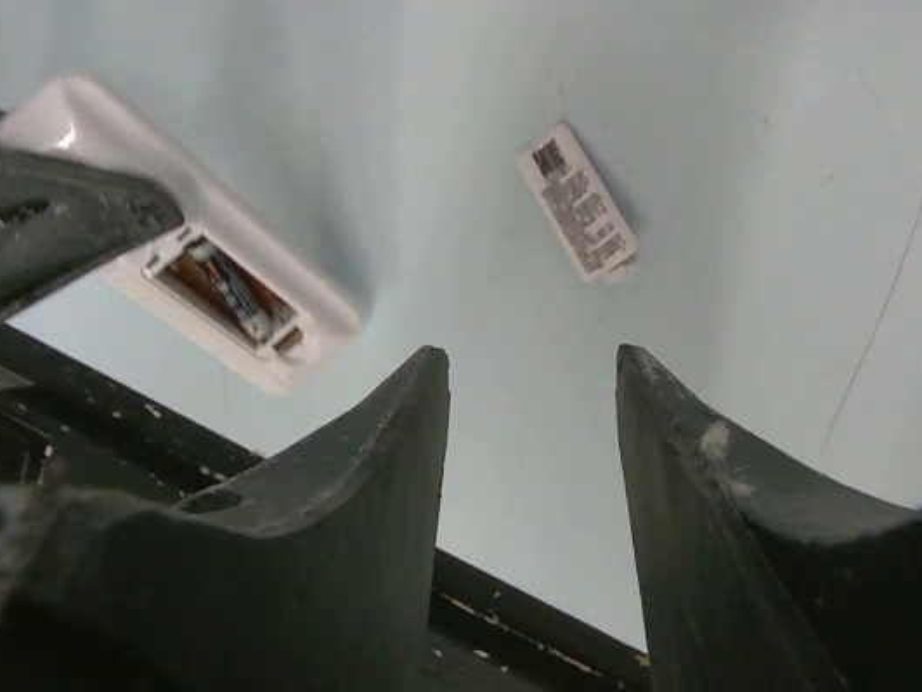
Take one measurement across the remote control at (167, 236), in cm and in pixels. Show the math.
Actual span ≈ 4.8 cm
Edge pixels: (121, 290), (218, 179)
Span in pixels = sqrt((218 - 121)^2 + (290 - 179)^2) = 147 px
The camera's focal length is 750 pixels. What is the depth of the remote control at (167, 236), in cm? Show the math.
Distance = focal length * actual span / span in pixels = 750 * 4.8 / 147 = 24.5 cm
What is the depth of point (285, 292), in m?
0.264
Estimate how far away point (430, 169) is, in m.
0.295
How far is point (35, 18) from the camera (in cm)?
37.5
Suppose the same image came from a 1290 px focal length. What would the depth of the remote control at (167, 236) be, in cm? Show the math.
Distance = focal length * actual span / span in pixels = 1290 * 4.8 / 147 = 42.1 cm
